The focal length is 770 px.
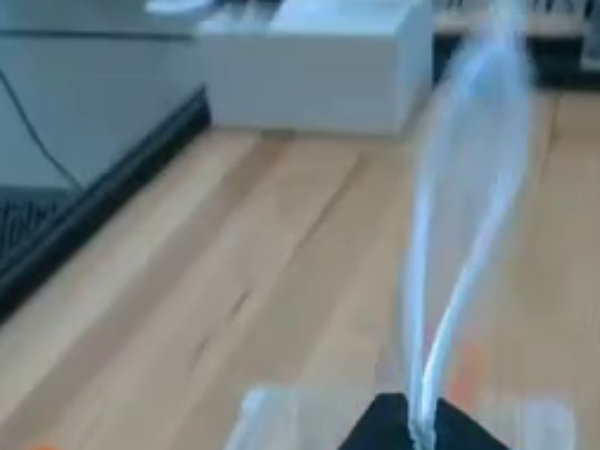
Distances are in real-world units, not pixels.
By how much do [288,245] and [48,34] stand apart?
3.32m

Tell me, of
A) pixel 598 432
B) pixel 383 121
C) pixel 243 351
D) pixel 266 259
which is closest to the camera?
pixel 598 432

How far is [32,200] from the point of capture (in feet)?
2.92

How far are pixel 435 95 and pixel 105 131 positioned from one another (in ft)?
6.73

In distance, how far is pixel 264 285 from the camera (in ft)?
1.47

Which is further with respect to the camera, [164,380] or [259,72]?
[259,72]

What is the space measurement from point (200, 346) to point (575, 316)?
198 millimetres

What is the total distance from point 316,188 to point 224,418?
0.707ft

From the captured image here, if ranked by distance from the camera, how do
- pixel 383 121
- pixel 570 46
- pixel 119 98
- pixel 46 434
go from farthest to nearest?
pixel 119 98 > pixel 570 46 > pixel 383 121 > pixel 46 434

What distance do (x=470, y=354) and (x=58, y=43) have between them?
327.3cm

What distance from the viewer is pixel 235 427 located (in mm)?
354

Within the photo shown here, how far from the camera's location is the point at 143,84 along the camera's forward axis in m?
2.85

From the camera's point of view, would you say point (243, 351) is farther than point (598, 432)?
Yes

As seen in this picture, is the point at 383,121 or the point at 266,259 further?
the point at 383,121

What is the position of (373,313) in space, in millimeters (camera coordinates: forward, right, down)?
(414, 40, 49)

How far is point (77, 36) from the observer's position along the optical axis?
342.6 cm

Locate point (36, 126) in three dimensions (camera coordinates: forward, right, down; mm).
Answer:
(2649, -871, -320)

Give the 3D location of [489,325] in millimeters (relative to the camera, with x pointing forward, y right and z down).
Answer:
(394, 99, 53)

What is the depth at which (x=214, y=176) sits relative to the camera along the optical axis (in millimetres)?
571

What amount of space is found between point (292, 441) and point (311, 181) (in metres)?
0.24

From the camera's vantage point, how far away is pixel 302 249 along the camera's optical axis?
47.5 cm

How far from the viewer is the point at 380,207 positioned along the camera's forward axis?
1.656 ft

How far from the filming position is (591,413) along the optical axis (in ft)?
1.10
